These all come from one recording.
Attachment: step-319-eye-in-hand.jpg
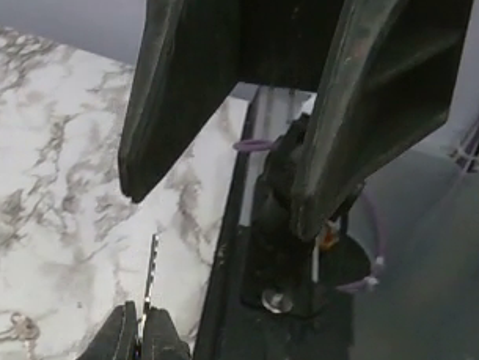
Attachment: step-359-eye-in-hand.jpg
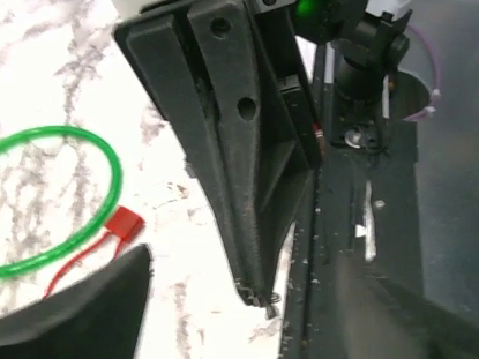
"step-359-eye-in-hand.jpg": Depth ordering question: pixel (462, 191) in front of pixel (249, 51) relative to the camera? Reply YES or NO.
NO
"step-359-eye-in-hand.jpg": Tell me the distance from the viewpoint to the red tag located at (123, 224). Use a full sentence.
The red tag located at (123, 224) has a depth from the camera of 50.8 cm.
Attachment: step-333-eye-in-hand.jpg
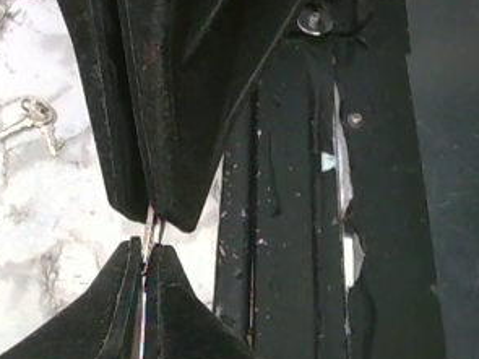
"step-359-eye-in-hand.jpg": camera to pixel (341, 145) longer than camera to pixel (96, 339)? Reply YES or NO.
YES
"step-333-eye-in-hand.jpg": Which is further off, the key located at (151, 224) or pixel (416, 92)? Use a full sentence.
Of the two, the key located at (151, 224) and pixel (416, 92), the farther is pixel (416, 92).
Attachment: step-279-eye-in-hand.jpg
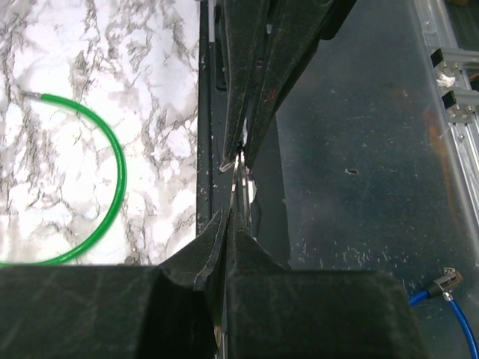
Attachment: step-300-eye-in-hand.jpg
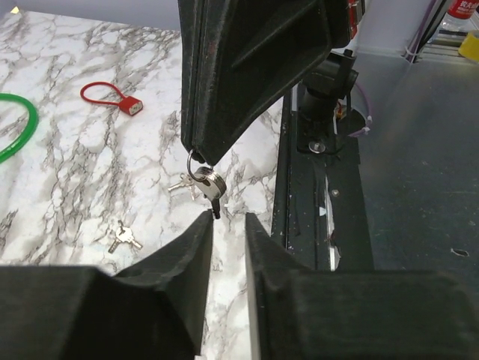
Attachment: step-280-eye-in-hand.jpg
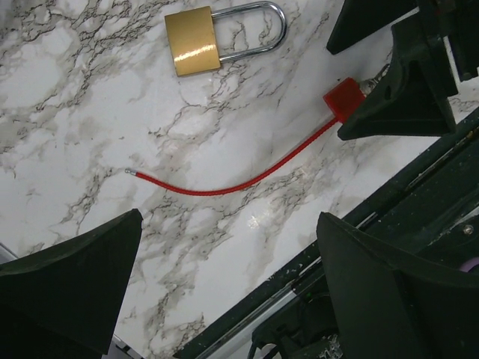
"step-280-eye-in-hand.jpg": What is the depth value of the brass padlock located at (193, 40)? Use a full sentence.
The range from the camera to the brass padlock located at (193, 40) is 27.9 cm.
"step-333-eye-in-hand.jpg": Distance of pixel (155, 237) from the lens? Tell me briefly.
Looking through the camera, pixel (155, 237) is about 14.6 cm away.
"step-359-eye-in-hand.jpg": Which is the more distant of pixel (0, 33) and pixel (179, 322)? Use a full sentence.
Comparing pixel (179, 322) and pixel (0, 33), the more distant object is pixel (0, 33).
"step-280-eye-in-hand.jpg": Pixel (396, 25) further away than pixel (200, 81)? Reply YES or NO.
NO
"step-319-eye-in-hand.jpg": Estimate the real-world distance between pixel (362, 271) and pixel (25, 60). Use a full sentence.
A string stretched from pixel (362, 271) to pixel (25, 60) would measure 48.9 cm.
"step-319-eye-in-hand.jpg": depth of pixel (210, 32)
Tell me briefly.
Pixel (210, 32) sits 17.3 cm from the camera.
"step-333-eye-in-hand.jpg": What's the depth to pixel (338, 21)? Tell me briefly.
The camera sees pixel (338, 21) at a depth of 54.0 cm.
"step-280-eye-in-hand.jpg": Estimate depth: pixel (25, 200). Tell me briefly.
The photo places pixel (25, 200) at a depth of 35.4 cm.
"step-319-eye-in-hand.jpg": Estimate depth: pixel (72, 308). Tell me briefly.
In camera coordinates, pixel (72, 308) has a depth of 51.8 cm.
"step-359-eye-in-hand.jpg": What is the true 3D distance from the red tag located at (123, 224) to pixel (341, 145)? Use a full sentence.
Between the red tag located at (123, 224) and pixel (341, 145), the distance is 28.6 cm.
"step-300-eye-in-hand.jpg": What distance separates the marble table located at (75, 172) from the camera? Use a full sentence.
Relative to the camera, the marble table located at (75, 172) sits at a depth of 47.4 cm.
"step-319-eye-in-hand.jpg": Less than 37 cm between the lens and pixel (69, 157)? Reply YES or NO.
NO
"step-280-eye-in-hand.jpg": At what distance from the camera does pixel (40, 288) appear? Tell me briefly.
The distance between the lens and pixel (40, 288) is 7.5 cm.
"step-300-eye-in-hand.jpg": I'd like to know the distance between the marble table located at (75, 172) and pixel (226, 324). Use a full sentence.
Going straight from the marble table located at (75, 172) to pixel (226, 324) covers 33.6 cm.
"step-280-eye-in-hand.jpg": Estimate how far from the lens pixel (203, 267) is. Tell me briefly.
The distance from the camera to pixel (203, 267) is 36.3 cm.
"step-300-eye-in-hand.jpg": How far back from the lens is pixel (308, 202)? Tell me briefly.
Along the camera's viewing axis, pixel (308, 202) is 46.9 cm out.
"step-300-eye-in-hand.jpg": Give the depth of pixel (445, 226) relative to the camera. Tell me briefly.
Pixel (445, 226) appears at a camera distance of 45.8 cm.
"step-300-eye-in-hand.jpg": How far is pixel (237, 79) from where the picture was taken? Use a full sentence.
Judging by eye, pixel (237, 79) is 11.4 cm from the camera.
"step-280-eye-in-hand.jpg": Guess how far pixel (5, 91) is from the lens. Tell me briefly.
The distance between the lens and pixel (5, 91) is 32.0 cm.
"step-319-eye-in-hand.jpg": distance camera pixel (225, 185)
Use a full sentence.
Judging by eye, pixel (225, 185) is 71.1 cm from the camera.
